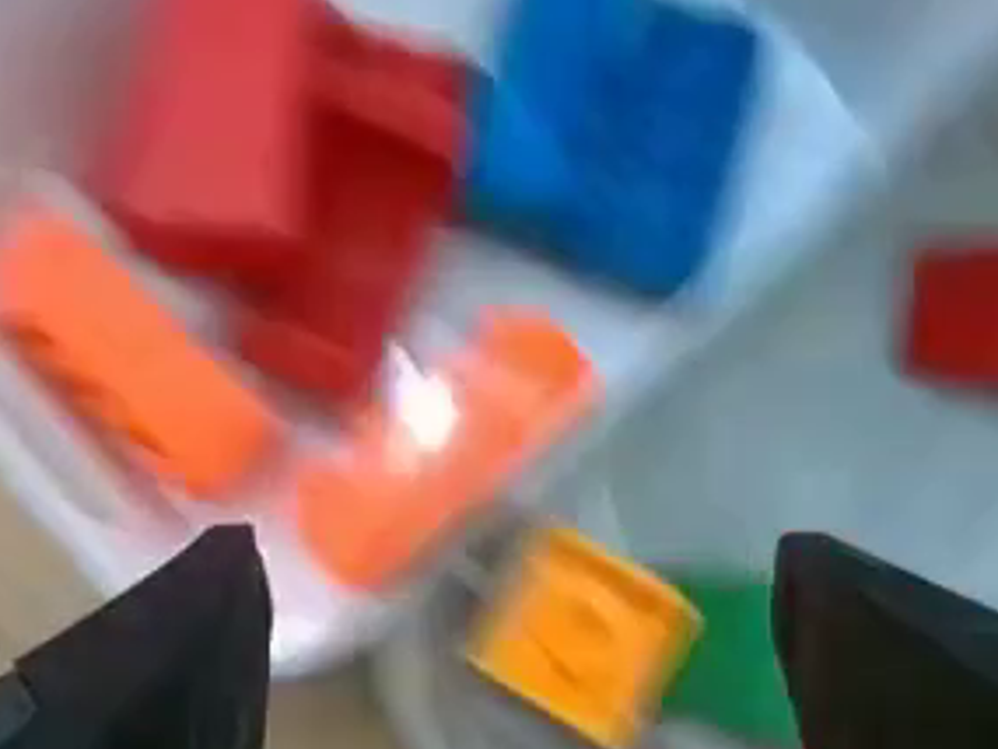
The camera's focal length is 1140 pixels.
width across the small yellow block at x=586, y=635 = 3.5 centimeters
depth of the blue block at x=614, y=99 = 23.7 centimeters
